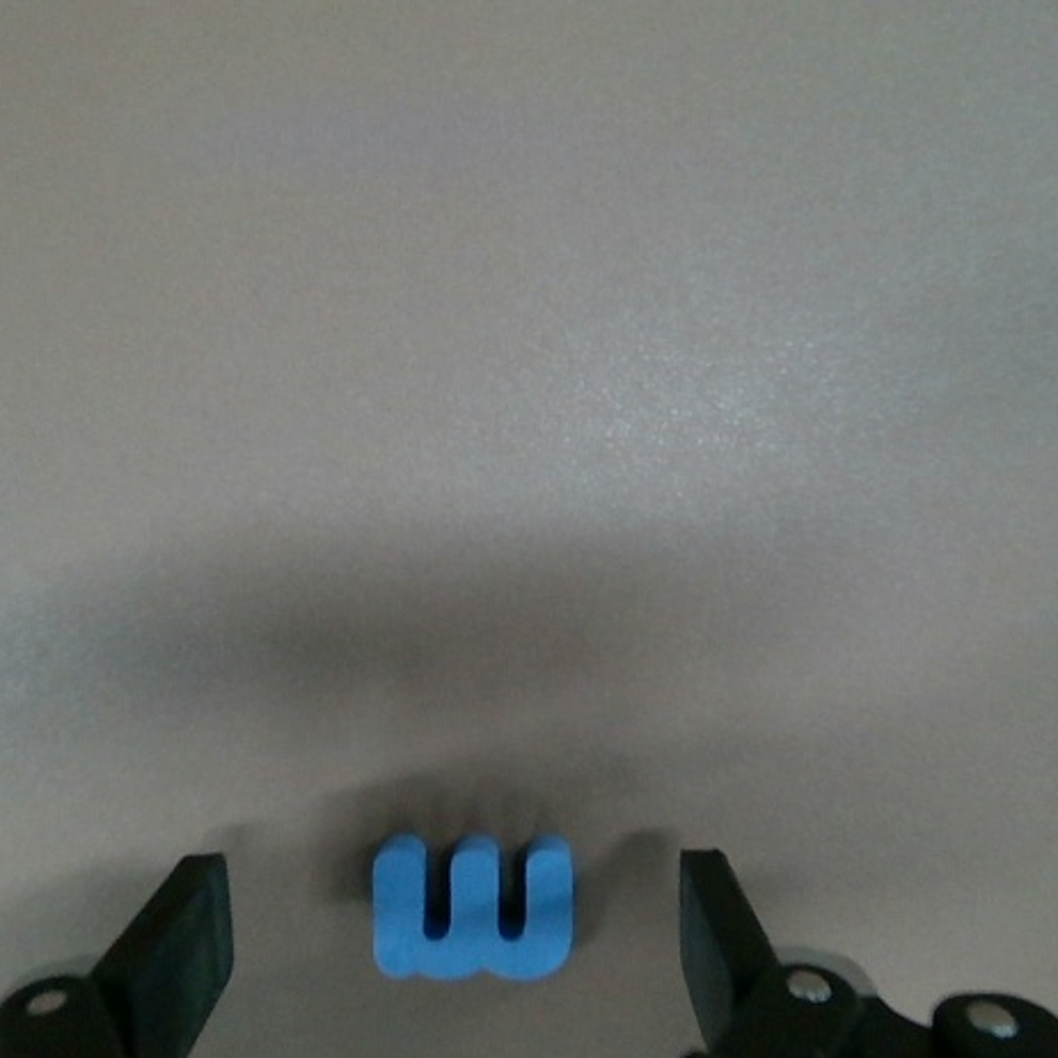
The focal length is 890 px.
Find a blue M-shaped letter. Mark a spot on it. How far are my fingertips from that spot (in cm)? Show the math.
Where the fingertips would meet: at (455, 876), depth ≈ 16.4 cm
Blue M-shaped letter: at (479, 937), depth ≈ 16.0 cm
Forward = object depth − fingertip depth = 16.0 − 16.4 = -0.4 cm
Right of the fingertips ≈ 0.5 cm
Down from the fingertips ≈ 1.0 cm
Distance = √(forward² + right² + down²) = √((-0.4)² + 0.5² + 1.0²) = 1.2 cm
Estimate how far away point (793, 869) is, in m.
0.166
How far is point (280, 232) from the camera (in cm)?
16.5
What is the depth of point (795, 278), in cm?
16.2
